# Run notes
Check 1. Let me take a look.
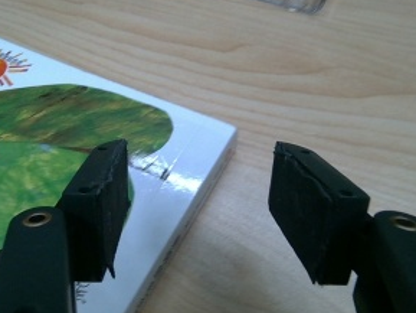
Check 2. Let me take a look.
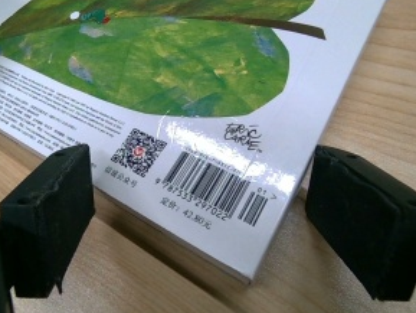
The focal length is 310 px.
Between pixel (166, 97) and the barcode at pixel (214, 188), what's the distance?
Approximately 4 centimeters.

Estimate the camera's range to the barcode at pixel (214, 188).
Looks like 9 centimeters.

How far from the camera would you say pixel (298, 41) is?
Depth: 11 centimeters.

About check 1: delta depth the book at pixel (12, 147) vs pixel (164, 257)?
Something like 2 centimeters.

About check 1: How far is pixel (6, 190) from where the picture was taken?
It's about 13 centimeters away.

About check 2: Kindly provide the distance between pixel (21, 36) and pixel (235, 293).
Approximately 14 centimeters.

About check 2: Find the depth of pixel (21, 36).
Depth: 13 centimeters.

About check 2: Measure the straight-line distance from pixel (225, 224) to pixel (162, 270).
Close to 3 centimeters.

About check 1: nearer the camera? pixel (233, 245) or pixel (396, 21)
Pixel (233, 245), I think.

